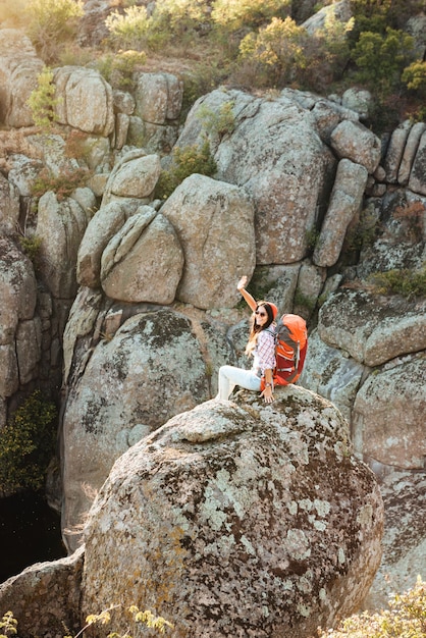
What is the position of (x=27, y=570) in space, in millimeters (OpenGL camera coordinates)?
(-2349, -3173, -7633)

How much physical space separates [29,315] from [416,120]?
17144 millimetres

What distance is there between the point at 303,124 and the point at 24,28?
16.8 meters

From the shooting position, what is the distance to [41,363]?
80.8ft

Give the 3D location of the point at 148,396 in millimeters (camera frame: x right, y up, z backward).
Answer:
(-2237, -2695, -20891)

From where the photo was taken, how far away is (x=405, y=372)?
1917cm

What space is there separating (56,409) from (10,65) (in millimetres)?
16404

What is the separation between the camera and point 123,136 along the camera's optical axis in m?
27.3

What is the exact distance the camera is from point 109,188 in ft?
80.1

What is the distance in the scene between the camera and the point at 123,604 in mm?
6699

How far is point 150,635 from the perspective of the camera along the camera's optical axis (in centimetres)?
643

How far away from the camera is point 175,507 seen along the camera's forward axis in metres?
6.78

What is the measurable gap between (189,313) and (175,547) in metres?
16.1

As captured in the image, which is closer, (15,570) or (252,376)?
(252,376)

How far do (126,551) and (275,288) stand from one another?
1645cm

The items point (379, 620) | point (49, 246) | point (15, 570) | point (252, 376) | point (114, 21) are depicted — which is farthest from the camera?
point (114, 21)

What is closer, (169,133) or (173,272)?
(173,272)

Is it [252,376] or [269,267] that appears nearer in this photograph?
[252,376]

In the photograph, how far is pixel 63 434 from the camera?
22.0m

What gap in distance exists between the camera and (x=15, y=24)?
31.5 meters

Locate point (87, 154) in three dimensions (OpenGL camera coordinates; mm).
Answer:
(-5552, 7260, -26656)

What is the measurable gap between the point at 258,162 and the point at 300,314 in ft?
19.8

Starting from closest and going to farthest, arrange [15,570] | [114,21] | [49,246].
1. [15,570]
2. [49,246]
3. [114,21]
